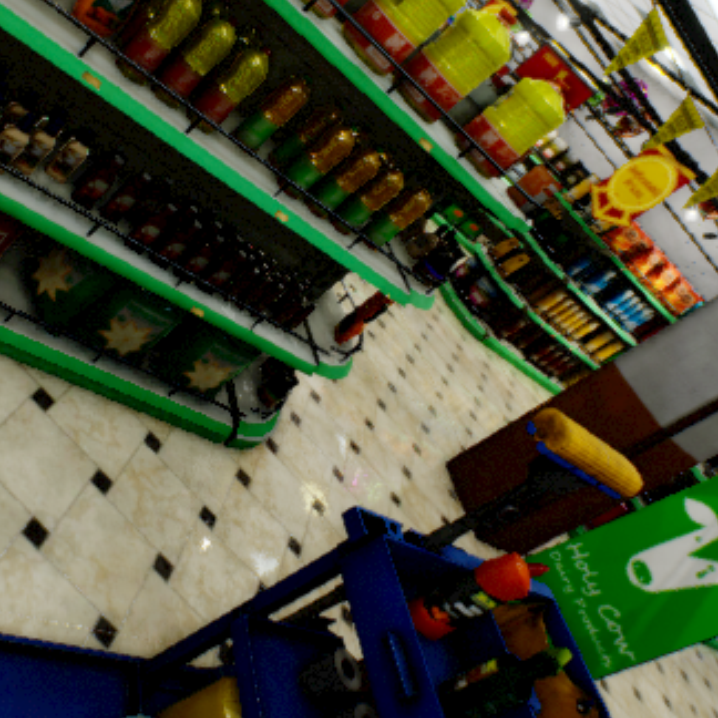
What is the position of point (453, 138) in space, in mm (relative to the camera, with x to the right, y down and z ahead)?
(415, -1035, 3305)

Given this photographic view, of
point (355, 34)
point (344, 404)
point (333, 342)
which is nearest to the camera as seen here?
point (355, 34)

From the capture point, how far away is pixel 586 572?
218 inches

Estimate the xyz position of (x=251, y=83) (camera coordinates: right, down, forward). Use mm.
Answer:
(-393, -1001, 2432)

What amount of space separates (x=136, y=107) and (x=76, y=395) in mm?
1502

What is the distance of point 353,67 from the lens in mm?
2349

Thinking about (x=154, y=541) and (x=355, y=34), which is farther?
(x=154, y=541)

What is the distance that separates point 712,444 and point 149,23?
4916 millimetres

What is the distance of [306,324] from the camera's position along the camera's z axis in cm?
385

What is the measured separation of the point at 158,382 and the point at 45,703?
1579 millimetres

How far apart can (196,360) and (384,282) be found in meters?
1.00

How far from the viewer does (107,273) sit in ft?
9.57

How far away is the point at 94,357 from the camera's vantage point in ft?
10.4

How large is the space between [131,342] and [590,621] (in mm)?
3799

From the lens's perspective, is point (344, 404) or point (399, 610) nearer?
point (399, 610)

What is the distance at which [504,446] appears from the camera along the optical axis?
6.03m

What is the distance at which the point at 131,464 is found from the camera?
3236 mm

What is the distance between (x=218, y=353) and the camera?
11.3 feet

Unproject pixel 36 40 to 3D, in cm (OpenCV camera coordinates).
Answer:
(-100, -98, 195)

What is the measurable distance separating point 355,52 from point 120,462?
2.04 m

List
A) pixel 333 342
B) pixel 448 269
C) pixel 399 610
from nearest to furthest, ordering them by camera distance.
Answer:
pixel 399 610
pixel 448 269
pixel 333 342

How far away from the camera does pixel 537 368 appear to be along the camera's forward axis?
1081cm

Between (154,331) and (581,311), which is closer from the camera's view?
(154,331)
